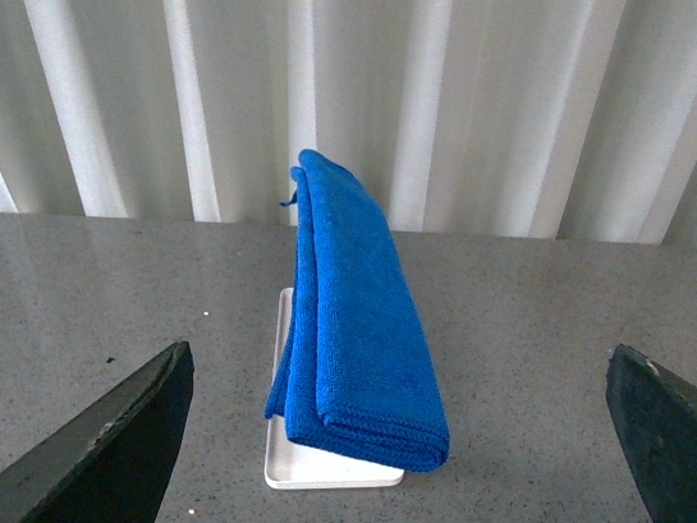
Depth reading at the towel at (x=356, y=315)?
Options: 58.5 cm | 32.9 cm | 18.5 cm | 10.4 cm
32.9 cm
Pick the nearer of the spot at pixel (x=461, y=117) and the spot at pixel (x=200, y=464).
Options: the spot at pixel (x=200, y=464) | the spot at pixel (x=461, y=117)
the spot at pixel (x=200, y=464)
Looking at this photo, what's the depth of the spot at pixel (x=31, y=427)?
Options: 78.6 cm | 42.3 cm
42.3 cm
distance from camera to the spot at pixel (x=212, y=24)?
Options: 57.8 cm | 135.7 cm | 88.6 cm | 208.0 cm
57.8 cm
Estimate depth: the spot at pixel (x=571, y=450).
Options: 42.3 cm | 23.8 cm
42.3 cm
